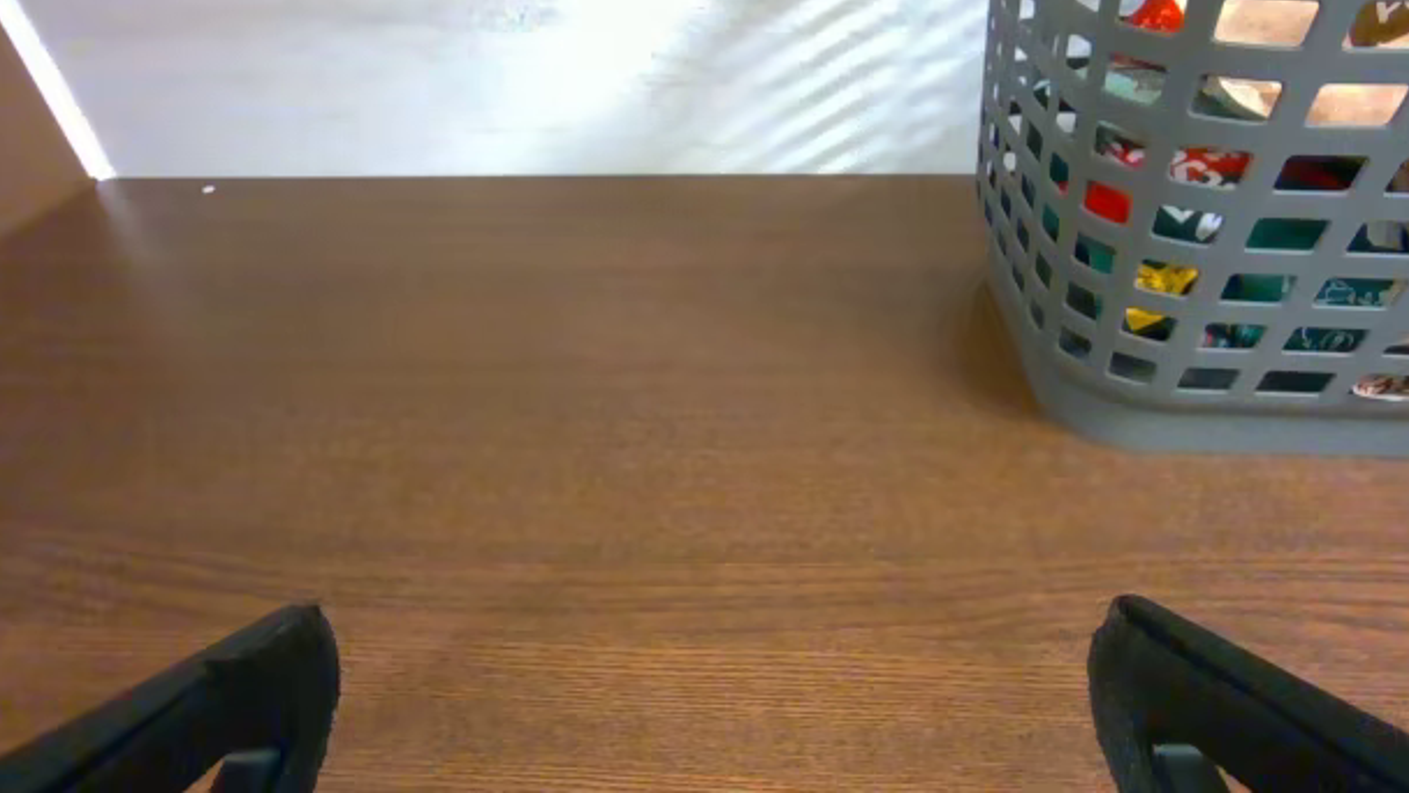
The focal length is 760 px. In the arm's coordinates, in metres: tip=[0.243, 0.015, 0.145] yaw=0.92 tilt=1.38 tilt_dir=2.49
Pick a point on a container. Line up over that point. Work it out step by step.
Container: at (1210, 376)
Spot straight below the gripper: below the picture
Gap right in the picture: about 0.199 m
Gap up in the picture: about 0.192 m
Picture right, in the arm's axes = (cos(yaw), sin(yaw)) = (cos(0.92), sin(0.92)) = (0.606, 0.796)
Picture up, in the arm's axes = (-sin(yaw), cos(yaw)) = (-0.796, 0.606)
Move = gap right * picture right + gap up * picture up = 0.199 * (0.606, 0.796) + 0.192 * (-0.796, 0.606) = (-0.032, 0.275) m
New position = tip + move = (0.243, 0.015) + (-0.032, 0.275) = (0.211, 0.290) m
Distance to move = sqrt((-0.032)^2 + 0.275^2) = 0.277 m
Lined up before the move (within 0.02 m)? 0.277 >= 0.02, so no
